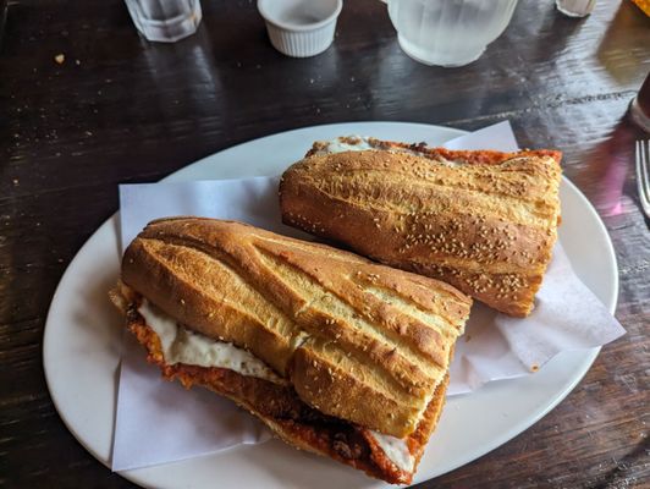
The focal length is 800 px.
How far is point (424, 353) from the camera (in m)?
0.408
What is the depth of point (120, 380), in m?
0.446
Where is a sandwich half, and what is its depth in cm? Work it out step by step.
Position in the image: (297, 335)
Opposite edges: (124, 259), (444, 401)
Size in the image = sqrt((444 - 124)^2 + (401 - 259)^2) = 350 px
Actual size ≈ 18.6 cm
Depth = focal length * actual size / size in the image = 800 * 18.6 / 350 = 42.5 cm
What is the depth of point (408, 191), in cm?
45.8
